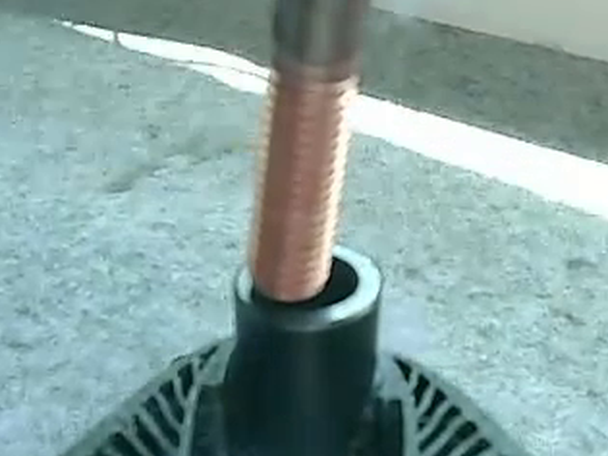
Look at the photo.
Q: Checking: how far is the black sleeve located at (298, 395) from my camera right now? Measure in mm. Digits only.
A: 110
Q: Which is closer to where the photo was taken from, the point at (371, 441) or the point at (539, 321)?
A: point at (371, 441)
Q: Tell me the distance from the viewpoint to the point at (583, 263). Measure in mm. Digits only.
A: 324
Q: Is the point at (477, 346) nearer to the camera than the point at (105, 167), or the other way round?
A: point at (477, 346)
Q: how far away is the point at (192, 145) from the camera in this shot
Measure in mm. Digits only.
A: 399
